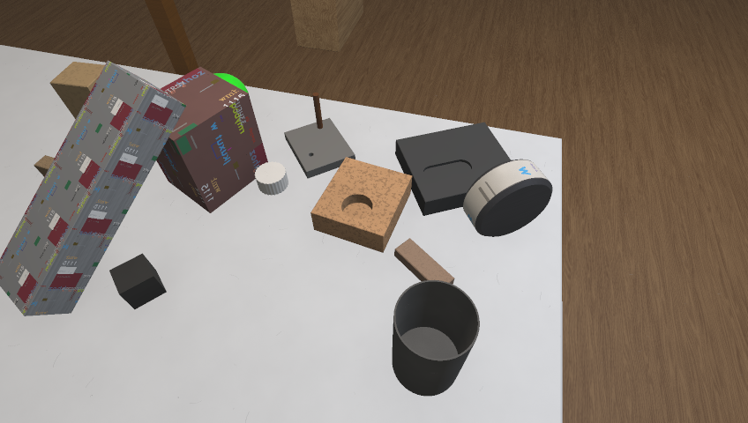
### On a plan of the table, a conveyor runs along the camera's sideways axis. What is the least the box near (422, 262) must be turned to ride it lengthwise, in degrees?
49

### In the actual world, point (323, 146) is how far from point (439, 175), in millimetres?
150

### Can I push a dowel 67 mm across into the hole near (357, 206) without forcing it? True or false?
False.

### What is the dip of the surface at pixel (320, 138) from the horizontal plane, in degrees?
0

